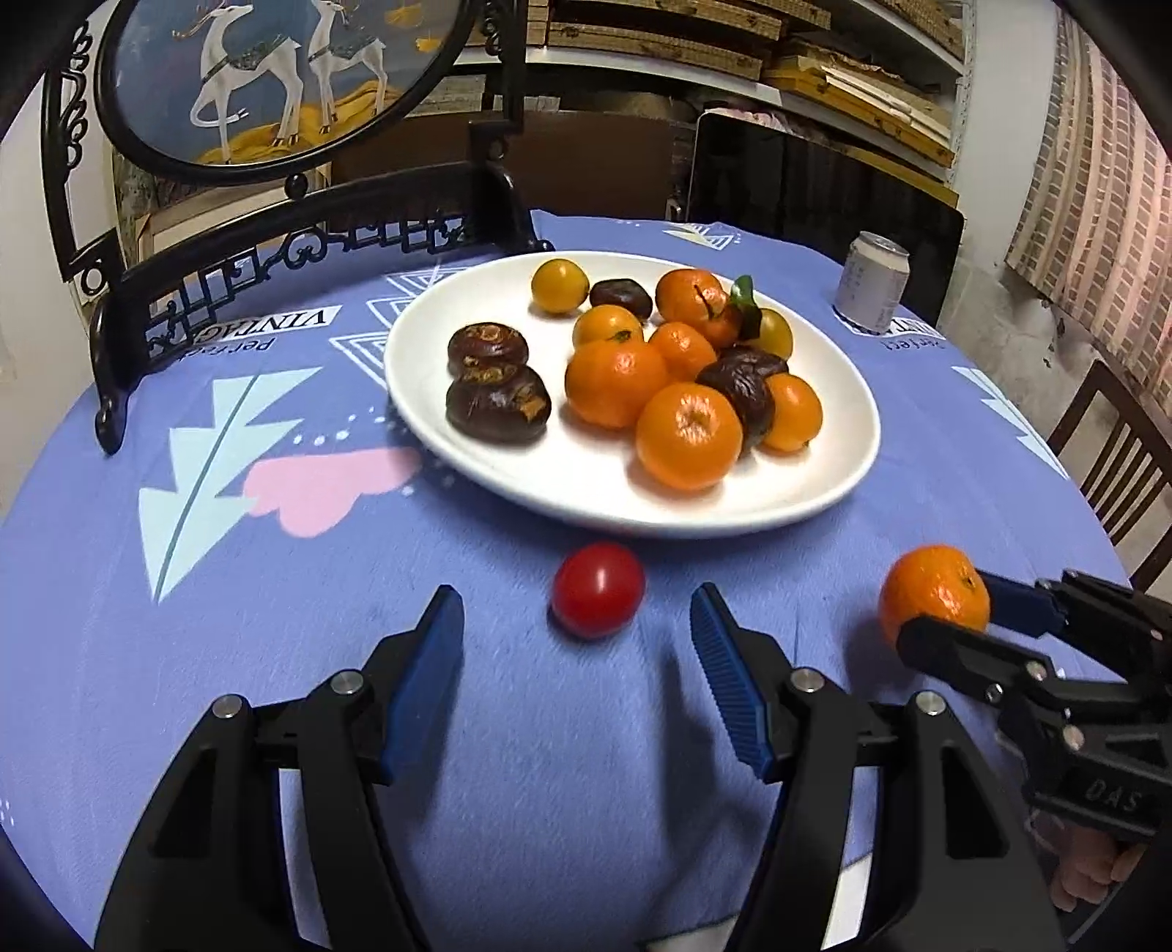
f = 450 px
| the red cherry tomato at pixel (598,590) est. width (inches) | 1.0 |
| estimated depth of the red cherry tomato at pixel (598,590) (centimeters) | 12.8 |
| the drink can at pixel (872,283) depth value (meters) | 0.323 |
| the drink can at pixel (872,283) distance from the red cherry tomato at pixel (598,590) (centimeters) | 39.1 |
